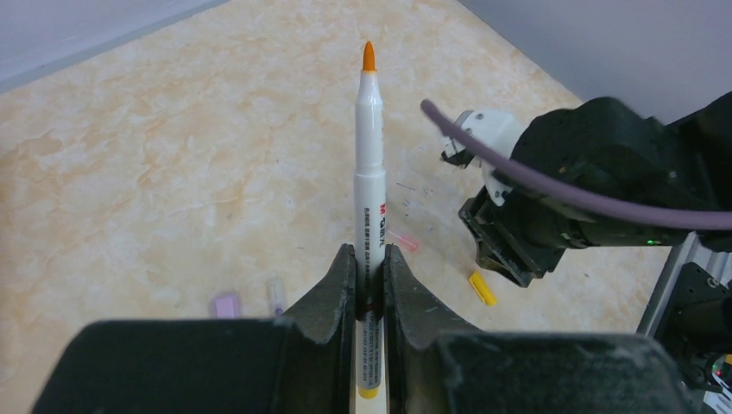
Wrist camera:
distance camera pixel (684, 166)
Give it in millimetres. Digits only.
213
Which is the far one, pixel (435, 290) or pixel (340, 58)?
pixel (340, 58)
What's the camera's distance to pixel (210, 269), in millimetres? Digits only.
371
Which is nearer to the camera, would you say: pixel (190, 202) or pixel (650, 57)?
pixel (190, 202)
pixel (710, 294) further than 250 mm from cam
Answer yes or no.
Yes.
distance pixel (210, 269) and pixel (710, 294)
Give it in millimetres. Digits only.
635
